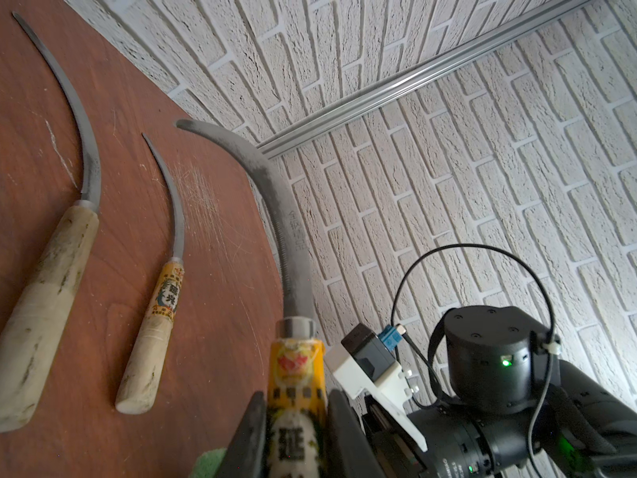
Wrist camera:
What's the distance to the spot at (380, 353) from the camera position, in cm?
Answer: 21.2 centimetres
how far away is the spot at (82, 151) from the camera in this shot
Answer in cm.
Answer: 21.4 centimetres
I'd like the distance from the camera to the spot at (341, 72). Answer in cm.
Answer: 58.6 centimetres
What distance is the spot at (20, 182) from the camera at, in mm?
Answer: 160 millimetres
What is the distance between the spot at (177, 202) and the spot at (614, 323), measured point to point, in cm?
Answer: 84.1 centimetres
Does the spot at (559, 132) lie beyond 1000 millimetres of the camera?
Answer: No
